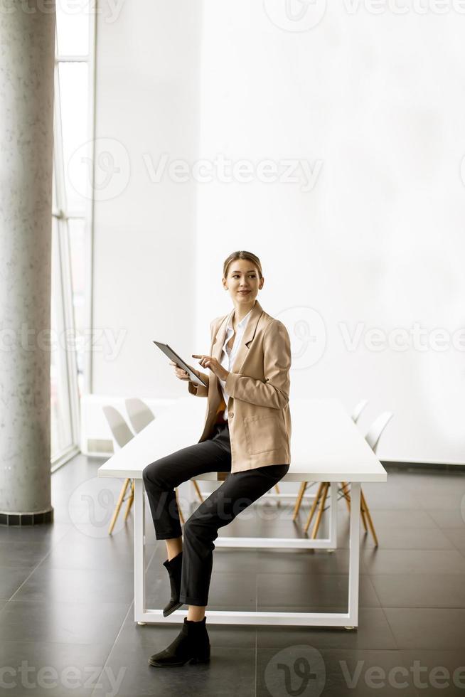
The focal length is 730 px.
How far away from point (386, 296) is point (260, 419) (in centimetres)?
381

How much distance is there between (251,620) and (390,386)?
3.73 metres

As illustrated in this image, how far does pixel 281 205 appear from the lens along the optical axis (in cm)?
672

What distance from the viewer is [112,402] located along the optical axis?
6.89 meters

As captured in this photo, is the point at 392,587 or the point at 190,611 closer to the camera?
the point at 190,611

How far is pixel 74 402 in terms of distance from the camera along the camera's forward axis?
24.3ft

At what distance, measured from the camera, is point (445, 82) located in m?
6.43

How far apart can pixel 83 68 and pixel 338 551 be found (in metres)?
5.12

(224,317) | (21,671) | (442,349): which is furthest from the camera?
(442,349)

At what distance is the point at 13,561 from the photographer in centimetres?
412

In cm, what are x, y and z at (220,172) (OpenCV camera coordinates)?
(-12, -164, 677)

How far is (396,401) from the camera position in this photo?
22.0 feet

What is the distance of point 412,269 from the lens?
21.5 ft

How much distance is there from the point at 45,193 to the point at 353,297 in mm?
3076

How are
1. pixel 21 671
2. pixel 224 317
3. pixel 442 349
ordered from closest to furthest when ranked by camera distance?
pixel 21 671
pixel 224 317
pixel 442 349

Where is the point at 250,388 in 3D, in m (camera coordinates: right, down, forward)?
(0.08, 0.17, 3.06)

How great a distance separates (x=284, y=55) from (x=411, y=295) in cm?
247

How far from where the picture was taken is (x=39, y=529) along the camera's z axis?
15.5 ft

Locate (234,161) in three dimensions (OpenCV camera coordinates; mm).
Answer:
(23, -1736, 6742)

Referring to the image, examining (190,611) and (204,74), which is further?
(204,74)

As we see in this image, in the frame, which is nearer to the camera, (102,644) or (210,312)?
(102,644)

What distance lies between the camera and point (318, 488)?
4.66 meters

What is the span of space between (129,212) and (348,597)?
4.39 metres
